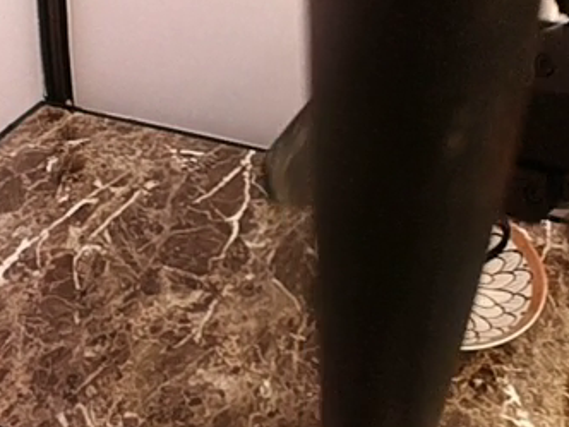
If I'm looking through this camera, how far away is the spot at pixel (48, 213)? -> About 55.3 centimetres
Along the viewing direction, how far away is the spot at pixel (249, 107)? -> About 73.1 centimetres
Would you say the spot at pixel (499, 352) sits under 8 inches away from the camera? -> No
